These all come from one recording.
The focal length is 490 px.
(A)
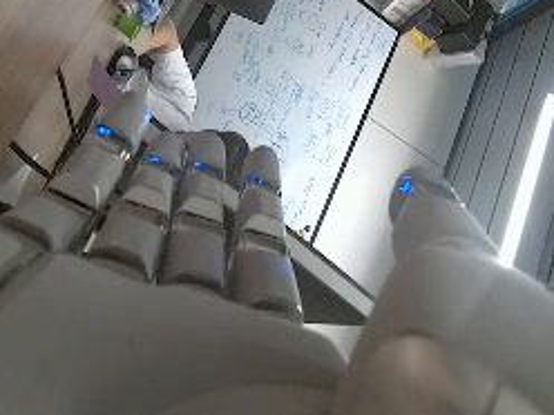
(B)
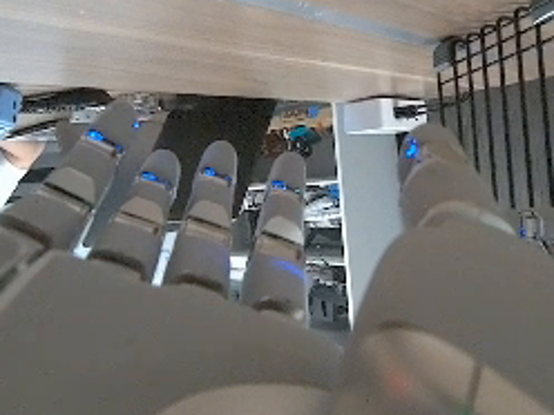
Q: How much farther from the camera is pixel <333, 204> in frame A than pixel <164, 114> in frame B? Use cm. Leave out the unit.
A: 150
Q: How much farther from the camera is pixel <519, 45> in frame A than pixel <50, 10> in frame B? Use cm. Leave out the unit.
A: 220
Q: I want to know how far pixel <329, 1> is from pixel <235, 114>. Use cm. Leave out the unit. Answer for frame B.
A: 46
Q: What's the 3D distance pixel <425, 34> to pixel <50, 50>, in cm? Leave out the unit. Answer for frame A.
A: 227
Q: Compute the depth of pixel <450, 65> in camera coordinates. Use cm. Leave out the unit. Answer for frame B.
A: 41
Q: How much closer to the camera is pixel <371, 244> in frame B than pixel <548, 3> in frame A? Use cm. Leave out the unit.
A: 68
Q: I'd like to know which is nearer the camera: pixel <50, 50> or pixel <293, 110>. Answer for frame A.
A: pixel <50, 50>
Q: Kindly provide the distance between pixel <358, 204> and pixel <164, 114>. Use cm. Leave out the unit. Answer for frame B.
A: 93
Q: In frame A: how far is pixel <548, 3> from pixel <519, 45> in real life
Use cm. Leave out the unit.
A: 23
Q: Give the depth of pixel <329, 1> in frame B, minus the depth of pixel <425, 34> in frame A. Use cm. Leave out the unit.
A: -210
